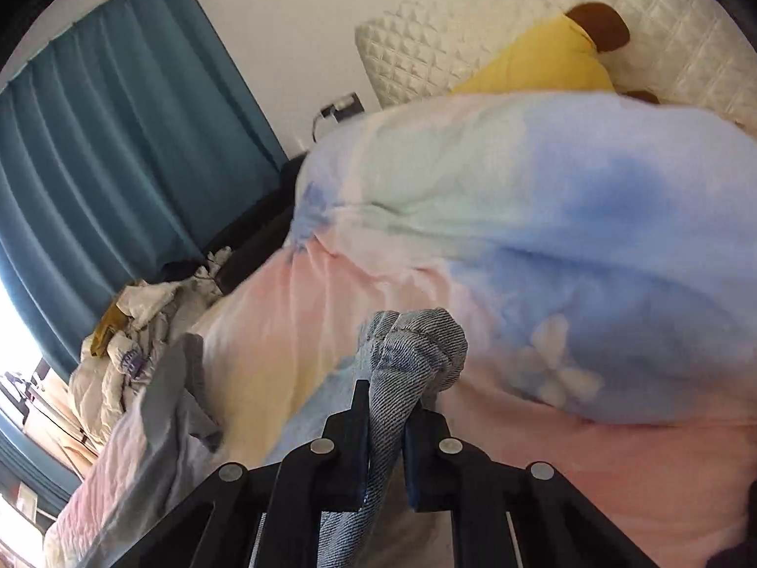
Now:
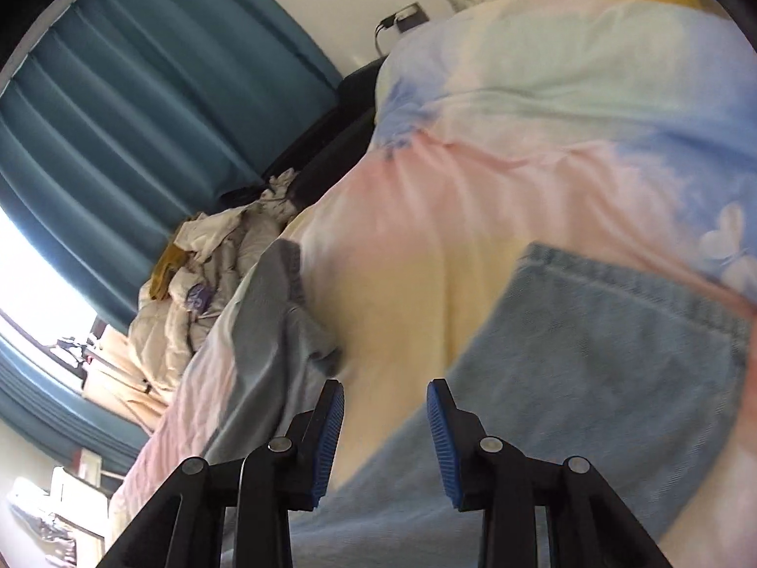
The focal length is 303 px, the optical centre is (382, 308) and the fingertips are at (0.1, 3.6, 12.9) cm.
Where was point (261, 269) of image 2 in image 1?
[165, 359]
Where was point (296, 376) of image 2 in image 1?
[182, 450]
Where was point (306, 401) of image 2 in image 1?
[195, 470]
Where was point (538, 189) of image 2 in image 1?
[385, 305]
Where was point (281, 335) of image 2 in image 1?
[173, 416]
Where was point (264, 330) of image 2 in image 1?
[163, 409]
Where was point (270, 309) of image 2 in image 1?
[167, 393]
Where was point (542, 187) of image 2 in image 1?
[387, 305]
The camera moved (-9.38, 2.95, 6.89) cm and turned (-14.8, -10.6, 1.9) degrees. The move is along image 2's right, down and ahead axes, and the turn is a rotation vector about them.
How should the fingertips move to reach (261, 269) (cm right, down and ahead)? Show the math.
Match in image 1: (165, 359)
Lens distortion: too large to triangulate
Estimated depth ≈ 31.3 cm
Right of the camera ≈ -13.3 cm
Down from the camera ≈ -4.4 cm
From the fingertips = (right, down, depth) - fingertips = (-13.3, -4.4, 31.3) - (0.1, 3.6, 12.9) = (-13.4, -8.0, 18.4) cm
Between the fingers? no
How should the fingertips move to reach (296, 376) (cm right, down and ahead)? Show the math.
Match in image 1: (182, 450)
Lens distortion: too large to triangulate
Estimated depth ≈ 27.8 cm
Right of the camera ≈ -8.3 cm
Down from the camera ≈ 6.5 cm
From the fingertips = (right, down, depth) - fingertips = (-8.3, 6.5, 27.8) - (0.1, 3.6, 12.9) = (-8.4, 2.9, 14.9) cm
Between the fingers? no
